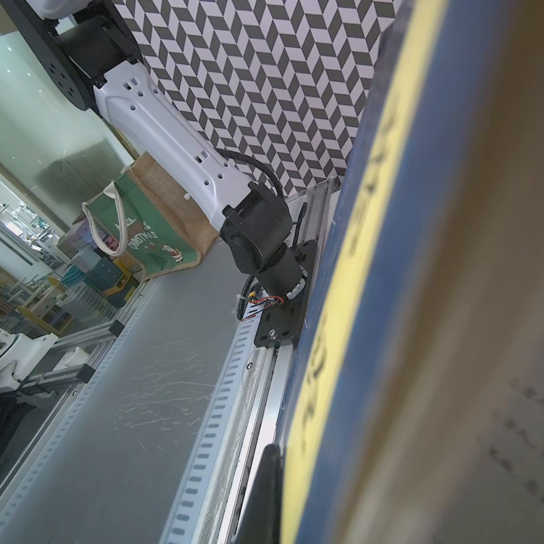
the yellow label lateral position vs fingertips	Right 0.009m.
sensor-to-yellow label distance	0.071m.
